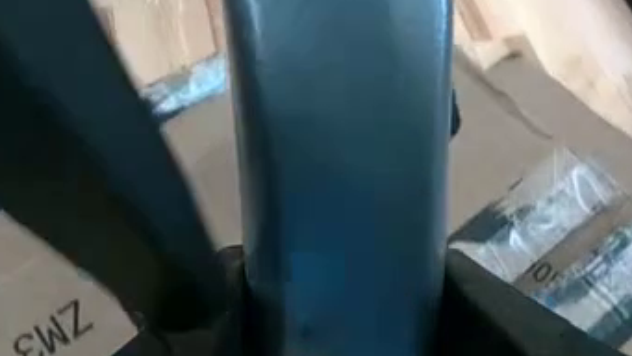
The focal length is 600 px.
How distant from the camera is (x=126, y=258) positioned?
65mm

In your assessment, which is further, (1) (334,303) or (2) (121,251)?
(1) (334,303)

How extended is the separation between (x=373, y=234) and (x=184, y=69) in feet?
1.175

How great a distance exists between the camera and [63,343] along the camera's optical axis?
0.229 meters

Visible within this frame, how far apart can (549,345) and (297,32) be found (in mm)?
47

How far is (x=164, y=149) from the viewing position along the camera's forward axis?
6.1 cm

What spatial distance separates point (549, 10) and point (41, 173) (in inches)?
19.42

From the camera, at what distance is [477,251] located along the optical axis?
266 mm

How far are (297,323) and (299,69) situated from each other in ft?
0.121

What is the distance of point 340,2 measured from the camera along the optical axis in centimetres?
7.2

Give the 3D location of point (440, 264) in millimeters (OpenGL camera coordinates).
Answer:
(17, -12, -87)

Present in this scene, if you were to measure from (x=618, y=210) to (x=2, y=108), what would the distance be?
27.3 cm

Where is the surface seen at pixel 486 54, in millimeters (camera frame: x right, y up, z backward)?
(126, 92, -455)

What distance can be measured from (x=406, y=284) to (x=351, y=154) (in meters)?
0.021

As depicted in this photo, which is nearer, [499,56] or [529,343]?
[529,343]

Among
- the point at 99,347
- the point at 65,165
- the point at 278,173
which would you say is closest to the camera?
the point at 65,165

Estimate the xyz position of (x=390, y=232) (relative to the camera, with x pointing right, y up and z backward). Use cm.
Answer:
(1.0, -0.7, -8.3)

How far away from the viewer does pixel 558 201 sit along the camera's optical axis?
0.275m

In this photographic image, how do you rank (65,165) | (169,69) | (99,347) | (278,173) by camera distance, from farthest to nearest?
(169,69) → (99,347) → (278,173) → (65,165)

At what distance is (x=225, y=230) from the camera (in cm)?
25.6

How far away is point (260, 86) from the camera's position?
0.075 meters

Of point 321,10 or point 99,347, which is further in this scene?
point 99,347

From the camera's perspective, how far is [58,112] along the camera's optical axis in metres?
0.053
